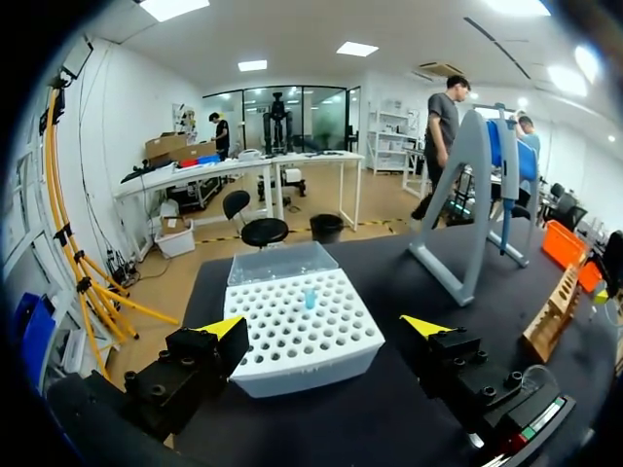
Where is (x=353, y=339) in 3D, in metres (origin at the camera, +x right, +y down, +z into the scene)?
(0.027, 0.080, 0.160)

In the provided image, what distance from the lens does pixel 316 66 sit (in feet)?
11.424

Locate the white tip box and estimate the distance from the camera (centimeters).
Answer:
[297, 326], 16.2 centimeters

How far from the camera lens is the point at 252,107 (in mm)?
4363

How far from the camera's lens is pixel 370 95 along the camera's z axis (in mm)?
3645

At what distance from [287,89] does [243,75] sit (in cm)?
126.3

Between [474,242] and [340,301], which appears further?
[474,242]

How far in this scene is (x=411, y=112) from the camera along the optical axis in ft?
12.762

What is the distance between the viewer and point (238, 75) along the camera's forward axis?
3.481 meters

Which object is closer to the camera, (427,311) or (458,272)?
(427,311)

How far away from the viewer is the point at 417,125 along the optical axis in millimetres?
4083

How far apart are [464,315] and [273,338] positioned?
0.860 ft

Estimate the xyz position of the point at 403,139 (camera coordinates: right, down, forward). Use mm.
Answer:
(1930, -2477, 4194)

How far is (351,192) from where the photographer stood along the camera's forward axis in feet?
10.365

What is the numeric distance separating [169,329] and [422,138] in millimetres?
5740

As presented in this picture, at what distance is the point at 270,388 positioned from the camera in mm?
141

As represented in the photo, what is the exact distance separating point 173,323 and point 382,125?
4.954m

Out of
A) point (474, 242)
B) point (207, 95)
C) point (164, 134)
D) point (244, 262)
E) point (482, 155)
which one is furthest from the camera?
point (207, 95)
